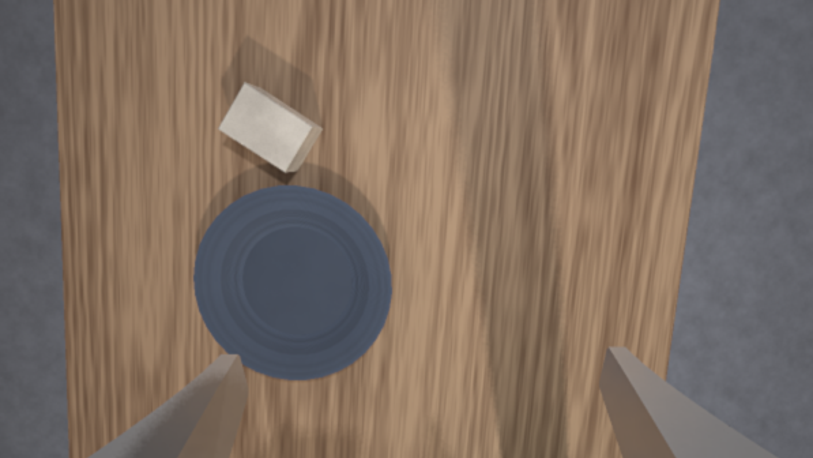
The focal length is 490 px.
1. Is the separation between the plate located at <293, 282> and the tool tip below 0.8 m? (Y/N)
Y.
2. What is the current distance between the fingertips and point <288, 300>? [m]
My estimate: 0.362 m.
3. vertical gripper-frame offset to point <326, 451>? [m]
Shift 0.339 m down to line up.
4. right shift needed to reach the block? (Y/N)
N.
5. Can you tell me the distance from the gripper's fingers to point <455, 153>? [m]
0.330 m away.
